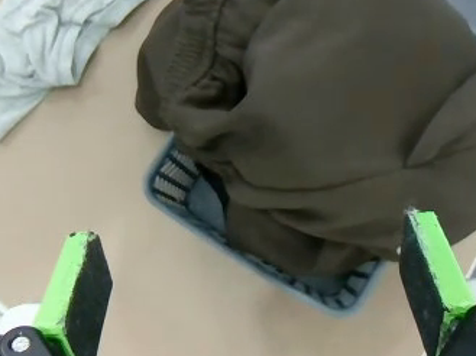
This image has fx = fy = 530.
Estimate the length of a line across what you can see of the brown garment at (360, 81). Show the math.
Physical size ≈ 23.4 cm
Edges: (222, 177), (459, 14)
Apparent size = √((459 - 222)² + (177 - 14)²) = 288 px
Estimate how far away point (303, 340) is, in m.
0.524
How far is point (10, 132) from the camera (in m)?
0.611
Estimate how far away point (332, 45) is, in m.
0.361
